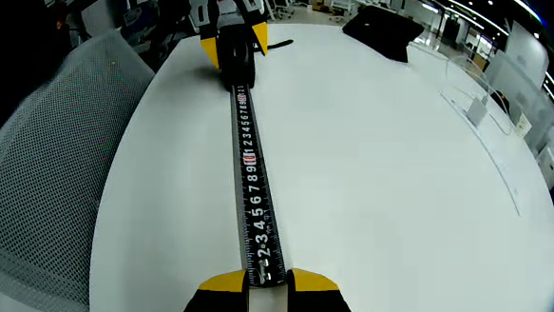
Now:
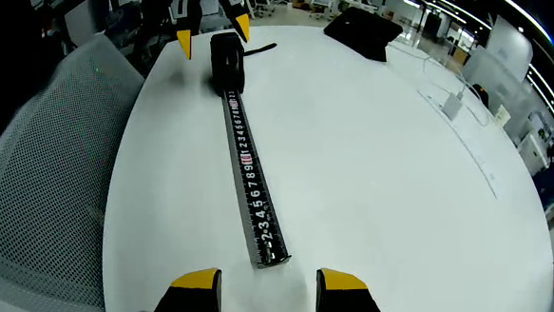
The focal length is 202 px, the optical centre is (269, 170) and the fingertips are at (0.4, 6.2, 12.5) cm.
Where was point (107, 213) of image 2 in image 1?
[101, 207]
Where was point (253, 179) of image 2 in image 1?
[255, 182]
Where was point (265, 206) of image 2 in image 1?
[266, 216]
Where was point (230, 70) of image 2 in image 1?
[239, 63]
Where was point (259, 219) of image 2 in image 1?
[257, 231]
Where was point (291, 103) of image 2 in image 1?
[305, 102]
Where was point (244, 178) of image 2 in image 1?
[245, 181]
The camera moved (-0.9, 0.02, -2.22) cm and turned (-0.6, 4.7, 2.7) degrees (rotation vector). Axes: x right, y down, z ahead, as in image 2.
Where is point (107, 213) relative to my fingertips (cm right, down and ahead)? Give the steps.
In image 1: (101, 207)
Lens distortion: too large to triangulate
Estimated depth ≈ 16.1 cm
Right of the camera ≈ -17.3 cm
Down from the camera ≈ 4.5 cm
Offset = (right, down, depth) - fingertips = (-17.3, 4.5, 16.1) - (0.4, 6.2, 12.5) = (-17.7, -1.7, 3.6) cm
Would the fingertips close on that exact spot? no
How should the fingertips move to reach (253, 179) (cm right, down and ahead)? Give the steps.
In image 1: (255, 182)
Lens distortion: small
Without the rotation = (255, 182) rotated by (0.6, -4.7, -2.7) degrees = (239, 181)
Disparity in x = 239 - 253 = -14 px
Pixels from centre = 239 - 269 = -30 px
Depth = (focal length × move right - pixels from centre × move ahead) / disparity = (202 × (-0.9) - (-30) × (-2.22)) / (-14) = (-181.8 - 66.6) / (-14) = -248.4 / (-14) = 17.7 cm
Right of the camera = (x - centre x) × depth / focal length = (253 - 269) × 17.7 / 202 = -1.4 cm
Down from the camera = (y - centre y) × depth / focal length = (179 - 170) × 17.7 / 202 = 0.8 cm
Offset = (right, down, depth) - fingertips = (-1.4, 0.8, 17.7) - (0.4, 6.2, 12.5) = (-1.8, -5.4, 5.2) cm
Would the fingertips close on that exact spot? no
